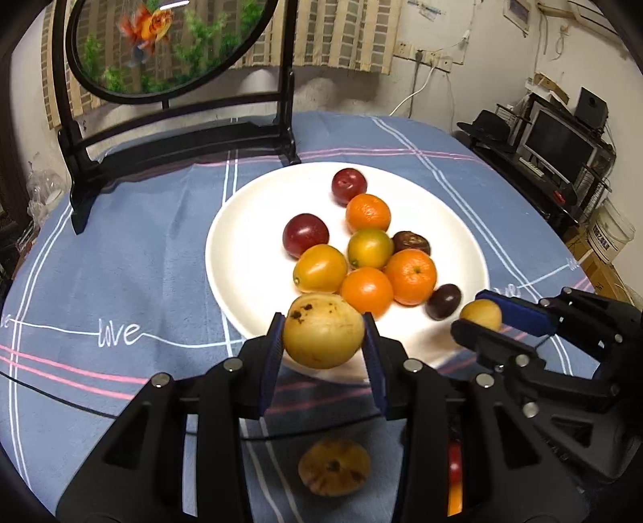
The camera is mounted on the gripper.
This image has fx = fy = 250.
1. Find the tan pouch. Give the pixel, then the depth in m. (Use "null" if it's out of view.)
null
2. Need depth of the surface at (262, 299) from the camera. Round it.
approx. 0.19 metres
